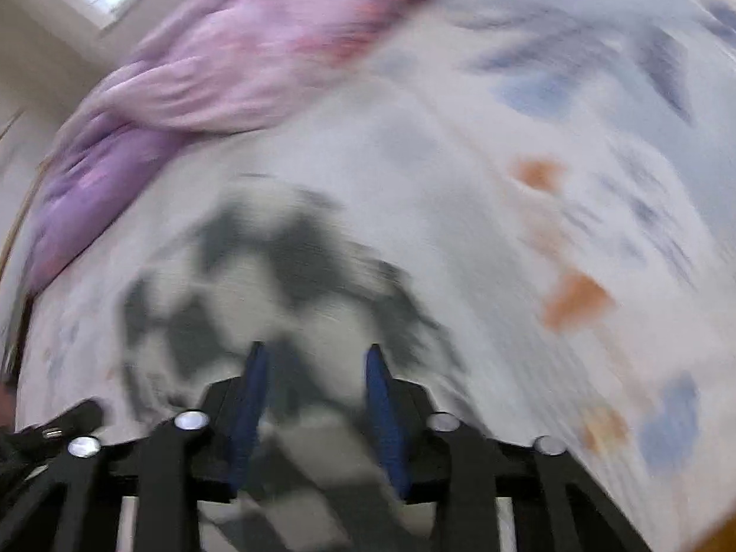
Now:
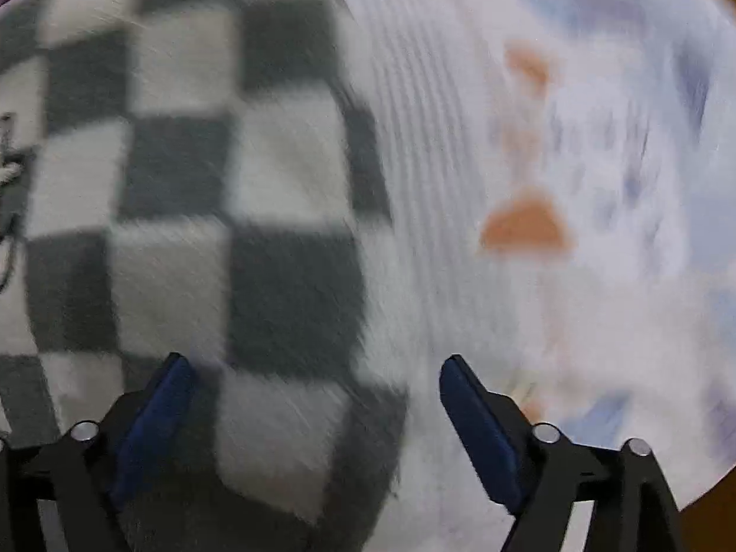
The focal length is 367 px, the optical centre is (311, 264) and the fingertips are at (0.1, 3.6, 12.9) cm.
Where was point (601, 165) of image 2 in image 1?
[616, 216]
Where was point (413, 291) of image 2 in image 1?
[508, 376]
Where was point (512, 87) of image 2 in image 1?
[529, 197]
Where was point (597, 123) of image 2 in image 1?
[602, 181]
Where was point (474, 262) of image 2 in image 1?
[546, 342]
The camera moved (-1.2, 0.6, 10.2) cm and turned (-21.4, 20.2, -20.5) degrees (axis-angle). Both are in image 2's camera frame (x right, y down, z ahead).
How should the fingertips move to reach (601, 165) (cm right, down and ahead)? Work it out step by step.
Match in image 1: (616, 216)
Lens distortion: noticeable, but triangulation still works here
Without the rotation = (616, 216) rotated by (21.4, -20.2, 20.5) degrees = (474, 170)
Parallax in x = 474 - 601 = -127 px
Pixels from centre = 474 - 311 = 163 px
Depth = (focal length * move right - pixels from centre * move ahead) / parallax = (367 * (-1.2) - 163 * 10.2) / (-127) = (-440.4 - 1662.6) / (-127) = -2103 / (-127) = 16.6 cm
Right of the camera: about 17.8 cm
Down from the camera: about -6.1 cm
From the fingertips = (right, down, depth) - fingertips = (17.8, -6.1, 16.6) - (0.1, 3.6, 12.9) = (17.7, -9.7, 3.7) cm
Would the fingertips close on that exact spot? no
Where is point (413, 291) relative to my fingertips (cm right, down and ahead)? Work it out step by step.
Match in image 1: (508, 376)
Lens distortion: too large to triangulate
Estimated depth: about 16.5 cm
Right of the camera = (x - centre x) * depth / focal length = (413 - 311) * 16.5 / 367 = 4.6 cm
Down from the camera = (y - centre y) * depth / focal length = (291 - 264) * 16.5 / 367 = 1.2 cm
From the fingertips = (right, down, depth) - fingertips = (4.6, 1.2, 16.5) - (0.1, 3.6, 12.9) = (4.5, -2.4, 3.6) cm
Would the fingertips close on that exact spot? no
